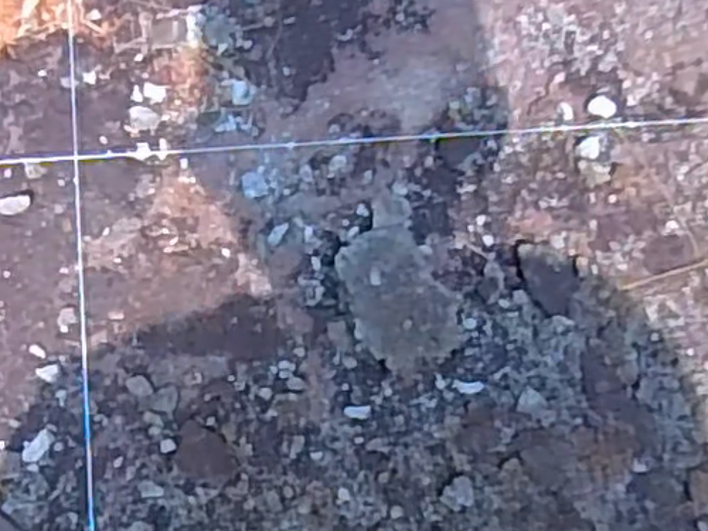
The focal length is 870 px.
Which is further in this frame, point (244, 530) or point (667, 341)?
point (667, 341)

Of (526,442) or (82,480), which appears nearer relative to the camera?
(82,480)

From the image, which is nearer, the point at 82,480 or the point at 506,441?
the point at 82,480

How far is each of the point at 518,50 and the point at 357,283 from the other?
0.19 m

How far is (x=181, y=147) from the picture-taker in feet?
1.71

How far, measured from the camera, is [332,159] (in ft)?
1.75

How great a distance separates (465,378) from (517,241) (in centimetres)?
8.8

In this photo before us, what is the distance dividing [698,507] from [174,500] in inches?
11.75

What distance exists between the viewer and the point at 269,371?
505 millimetres

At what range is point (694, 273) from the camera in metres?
0.56

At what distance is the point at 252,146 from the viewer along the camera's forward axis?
1.732 feet

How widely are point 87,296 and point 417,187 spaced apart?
209 mm

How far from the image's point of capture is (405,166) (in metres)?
0.54

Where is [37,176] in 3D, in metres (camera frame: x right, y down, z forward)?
(-0.189, -0.054, 0.497)

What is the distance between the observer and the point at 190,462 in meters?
0.48

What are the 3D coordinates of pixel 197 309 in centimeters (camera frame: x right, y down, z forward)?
(-9.2, 2.6, 50.3)

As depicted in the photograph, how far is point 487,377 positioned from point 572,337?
5.5 cm

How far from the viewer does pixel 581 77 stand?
0.57 metres

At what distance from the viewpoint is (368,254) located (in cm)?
50.9

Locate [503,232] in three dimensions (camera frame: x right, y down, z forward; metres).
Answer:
(0.086, -0.019, 0.545)

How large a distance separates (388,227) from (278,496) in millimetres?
169
